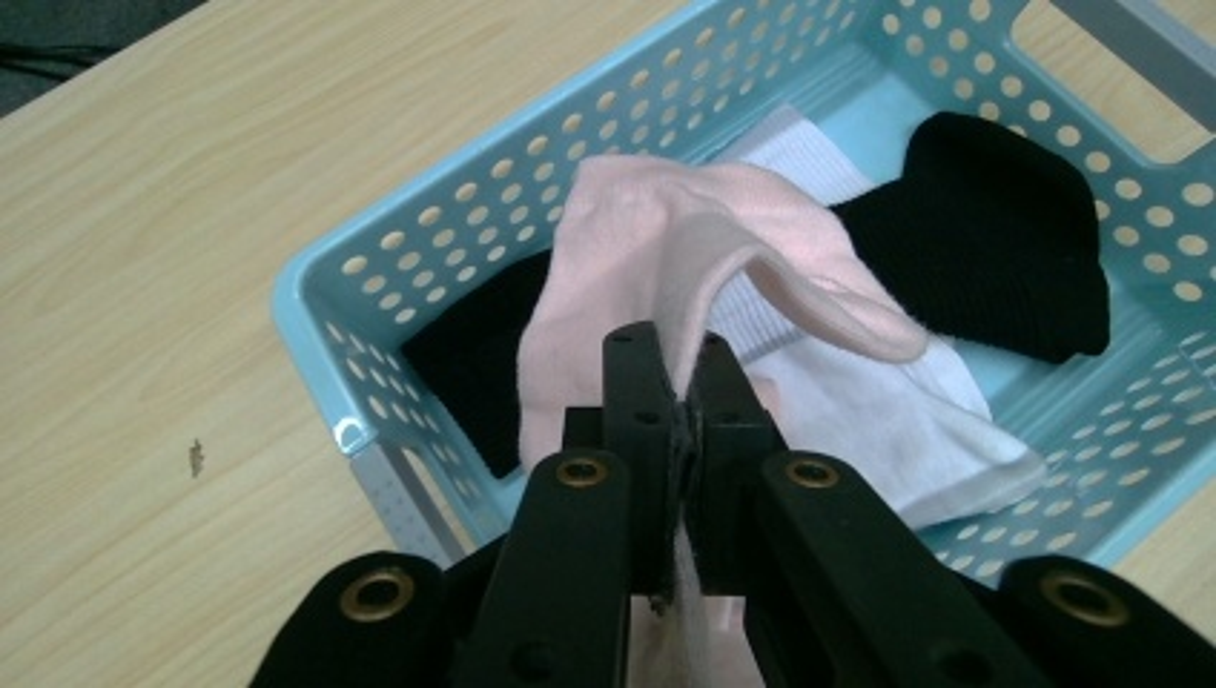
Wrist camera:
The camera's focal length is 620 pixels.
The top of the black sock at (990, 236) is 1.2 inches above the work surface.
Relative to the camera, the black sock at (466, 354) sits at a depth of 10.1 inches.
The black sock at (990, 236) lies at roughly 9.9 inches from the camera.
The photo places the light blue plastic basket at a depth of 8.0 inches.
